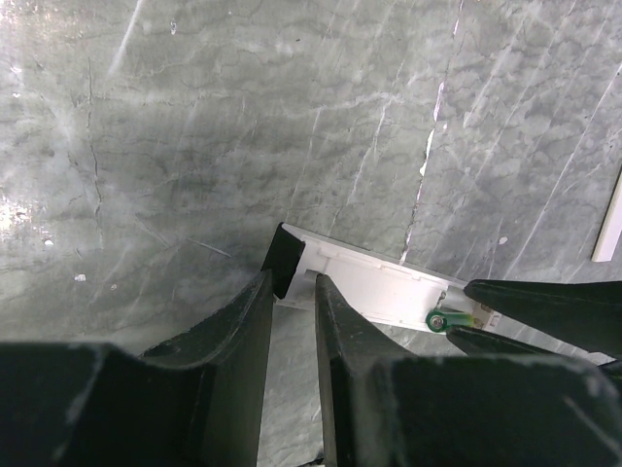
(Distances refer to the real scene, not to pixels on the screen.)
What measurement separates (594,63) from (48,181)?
303 millimetres

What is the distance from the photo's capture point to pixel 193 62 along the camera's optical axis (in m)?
0.128

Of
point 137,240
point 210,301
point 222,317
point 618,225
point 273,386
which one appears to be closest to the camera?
point 222,317

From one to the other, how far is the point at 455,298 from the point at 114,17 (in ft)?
0.616

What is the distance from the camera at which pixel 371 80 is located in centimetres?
16.4

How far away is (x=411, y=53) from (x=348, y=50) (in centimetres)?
3.4

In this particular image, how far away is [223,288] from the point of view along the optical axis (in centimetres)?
15.8

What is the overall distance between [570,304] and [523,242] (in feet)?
0.379

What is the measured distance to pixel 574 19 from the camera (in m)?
0.217

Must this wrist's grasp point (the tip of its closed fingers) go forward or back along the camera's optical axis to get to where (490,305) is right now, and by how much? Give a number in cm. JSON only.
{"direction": "forward", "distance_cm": 3.7}

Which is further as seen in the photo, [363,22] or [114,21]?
[363,22]

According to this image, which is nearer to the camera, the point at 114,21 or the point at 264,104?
the point at 114,21

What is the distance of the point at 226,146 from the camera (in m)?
0.142

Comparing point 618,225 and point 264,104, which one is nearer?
point 264,104

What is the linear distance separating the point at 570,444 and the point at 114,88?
0.137 m

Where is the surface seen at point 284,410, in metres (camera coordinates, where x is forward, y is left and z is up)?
(0.194, 0.013, -0.089)

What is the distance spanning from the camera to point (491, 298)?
0.589ft

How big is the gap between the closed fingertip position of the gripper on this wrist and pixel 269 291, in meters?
0.011

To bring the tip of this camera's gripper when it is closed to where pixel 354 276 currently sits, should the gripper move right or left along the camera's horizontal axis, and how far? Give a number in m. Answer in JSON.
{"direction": "right", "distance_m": 0.025}

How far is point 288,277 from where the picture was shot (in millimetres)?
148

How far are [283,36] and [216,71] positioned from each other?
29mm

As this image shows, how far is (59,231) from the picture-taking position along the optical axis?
0.123 meters

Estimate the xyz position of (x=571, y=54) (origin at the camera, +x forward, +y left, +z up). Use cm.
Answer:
(22.5, -15.7, 10.8)

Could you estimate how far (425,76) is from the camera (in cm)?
17.7

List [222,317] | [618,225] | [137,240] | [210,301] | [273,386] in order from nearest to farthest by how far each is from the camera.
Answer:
[222,317] < [137,240] < [210,301] < [273,386] < [618,225]

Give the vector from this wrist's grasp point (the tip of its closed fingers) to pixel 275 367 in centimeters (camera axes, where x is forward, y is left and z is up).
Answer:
(3.4, 1.1, -4.6)

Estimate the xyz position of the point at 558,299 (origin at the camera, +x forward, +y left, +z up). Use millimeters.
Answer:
(154, -102, -26)
